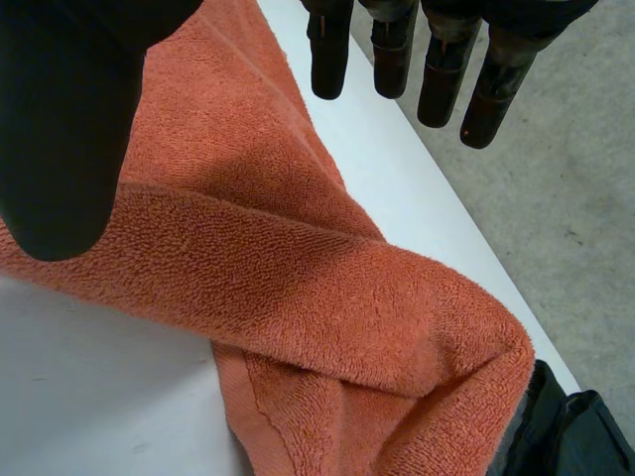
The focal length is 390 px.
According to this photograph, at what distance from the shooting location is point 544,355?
548 mm

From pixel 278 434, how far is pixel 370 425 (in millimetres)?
66

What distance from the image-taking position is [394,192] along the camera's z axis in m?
0.447

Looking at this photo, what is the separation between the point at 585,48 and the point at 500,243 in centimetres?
29.0

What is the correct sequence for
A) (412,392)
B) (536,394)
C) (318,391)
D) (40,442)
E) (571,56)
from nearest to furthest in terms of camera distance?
(40,442), (318,391), (412,392), (536,394), (571,56)

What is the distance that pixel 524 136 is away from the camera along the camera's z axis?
1.880 ft

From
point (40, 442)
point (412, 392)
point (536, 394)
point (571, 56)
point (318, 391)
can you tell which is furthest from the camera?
point (571, 56)

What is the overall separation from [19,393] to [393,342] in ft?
0.550

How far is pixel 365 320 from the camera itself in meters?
0.206

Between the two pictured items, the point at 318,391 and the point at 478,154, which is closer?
the point at 318,391

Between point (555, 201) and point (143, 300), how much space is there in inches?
23.57

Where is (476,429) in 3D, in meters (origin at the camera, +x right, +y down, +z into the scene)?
(0.083, 0.099, 0.197)

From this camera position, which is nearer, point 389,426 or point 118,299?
point 118,299

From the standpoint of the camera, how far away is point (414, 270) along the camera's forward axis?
231 millimetres

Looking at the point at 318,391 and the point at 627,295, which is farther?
the point at 627,295

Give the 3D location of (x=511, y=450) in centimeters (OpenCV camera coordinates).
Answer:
(14.8, 16.2, 29.0)

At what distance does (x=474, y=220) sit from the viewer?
635mm

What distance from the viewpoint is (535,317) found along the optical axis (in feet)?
2.008

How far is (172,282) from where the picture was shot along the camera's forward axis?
0.149 metres

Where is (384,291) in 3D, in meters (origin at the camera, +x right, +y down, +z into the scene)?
(0.039, 0.031, 0.216)

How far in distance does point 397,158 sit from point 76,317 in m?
0.438

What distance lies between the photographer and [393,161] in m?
0.497

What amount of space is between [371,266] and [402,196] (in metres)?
0.262
